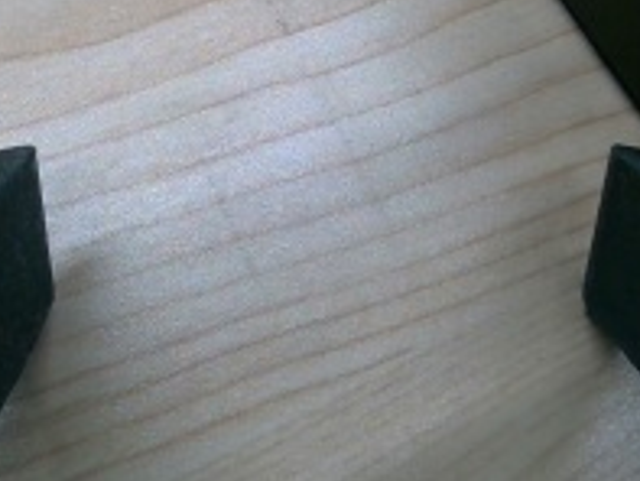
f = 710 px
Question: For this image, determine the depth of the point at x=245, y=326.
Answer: The point at x=245, y=326 appears at a camera distance of 0.10 meters.

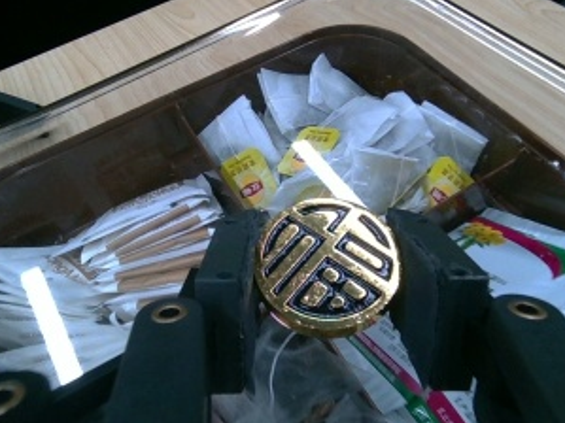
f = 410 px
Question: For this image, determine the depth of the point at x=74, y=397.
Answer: The point at x=74, y=397 appears at a camera distance of 0.06 meters.

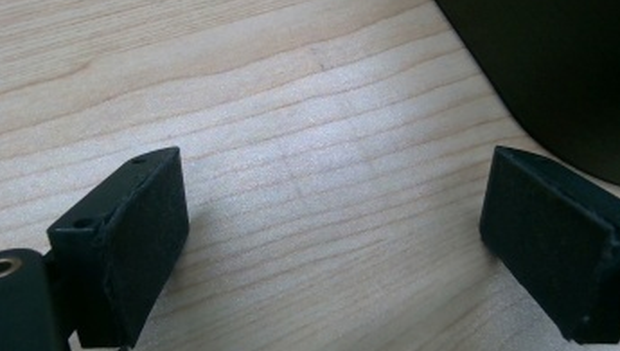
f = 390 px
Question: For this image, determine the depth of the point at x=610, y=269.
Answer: The point at x=610, y=269 appears at a camera distance of 0.06 meters.

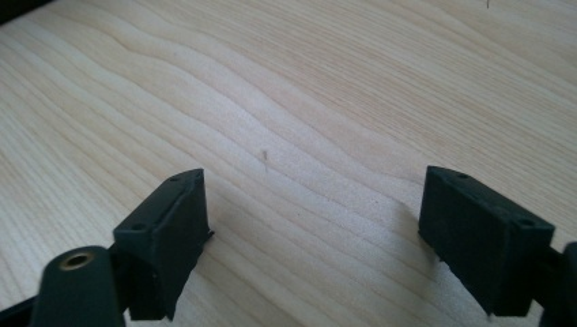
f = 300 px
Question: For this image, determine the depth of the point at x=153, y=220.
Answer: The point at x=153, y=220 appears at a camera distance of 0.06 meters.

